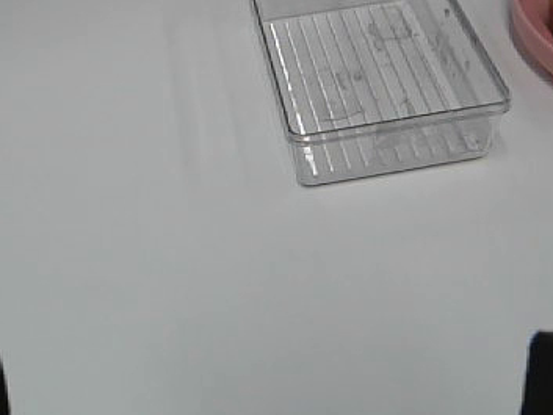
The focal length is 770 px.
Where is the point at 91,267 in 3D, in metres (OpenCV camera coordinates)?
(-0.107, 0.034, 0.445)

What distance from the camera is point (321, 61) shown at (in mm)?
555

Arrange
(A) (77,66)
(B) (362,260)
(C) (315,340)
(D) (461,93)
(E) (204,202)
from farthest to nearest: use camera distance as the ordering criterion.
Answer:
(A) (77,66) → (D) (461,93) → (E) (204,202) → (B) (362,260) → (C) (315,340)

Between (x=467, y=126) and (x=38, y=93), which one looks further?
(x=38, y=93)

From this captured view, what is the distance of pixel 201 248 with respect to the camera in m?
0.45

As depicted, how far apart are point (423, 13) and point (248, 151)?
177 mm

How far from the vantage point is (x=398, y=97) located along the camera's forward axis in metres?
0.53

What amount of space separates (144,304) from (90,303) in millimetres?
31

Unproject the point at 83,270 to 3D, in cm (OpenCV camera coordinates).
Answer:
(-11.1, 3.6, 44.4)

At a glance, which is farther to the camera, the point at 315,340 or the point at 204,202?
the point at 204,202

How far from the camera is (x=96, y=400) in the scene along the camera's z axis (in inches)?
15.42

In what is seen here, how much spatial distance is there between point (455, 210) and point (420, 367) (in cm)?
10.8

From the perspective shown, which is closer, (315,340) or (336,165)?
(315,340)

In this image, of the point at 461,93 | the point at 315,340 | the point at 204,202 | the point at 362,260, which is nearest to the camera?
the point at 315,340

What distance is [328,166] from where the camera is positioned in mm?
468

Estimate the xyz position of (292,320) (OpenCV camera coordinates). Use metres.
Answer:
(0.008, 0.061, 0.417)

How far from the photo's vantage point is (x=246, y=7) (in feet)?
1.97

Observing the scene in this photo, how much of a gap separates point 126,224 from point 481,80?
23.7 centimetres

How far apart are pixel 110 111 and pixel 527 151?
10.89 inches

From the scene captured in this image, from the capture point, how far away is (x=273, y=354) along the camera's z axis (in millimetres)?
404

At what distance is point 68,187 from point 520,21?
32.9cm

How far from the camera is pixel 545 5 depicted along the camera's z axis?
57.2 cm

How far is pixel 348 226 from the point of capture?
0.46 meters
